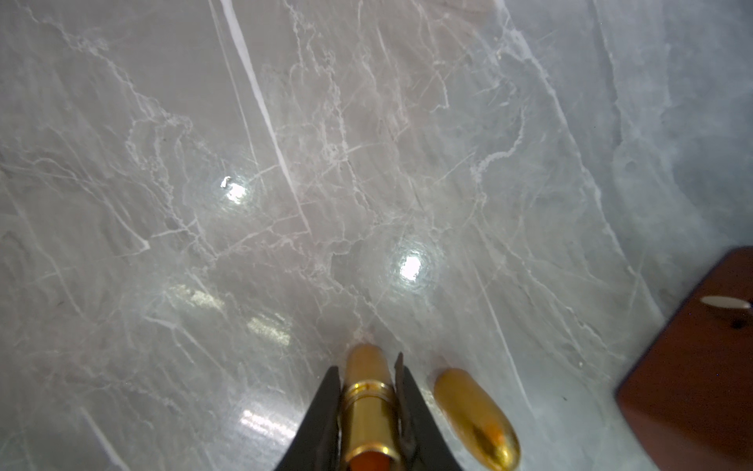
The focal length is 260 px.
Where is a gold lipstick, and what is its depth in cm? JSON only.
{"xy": [366, 416], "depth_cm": 7.0}
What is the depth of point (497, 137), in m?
0.13
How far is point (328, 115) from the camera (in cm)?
12.3
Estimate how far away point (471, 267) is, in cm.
12.3
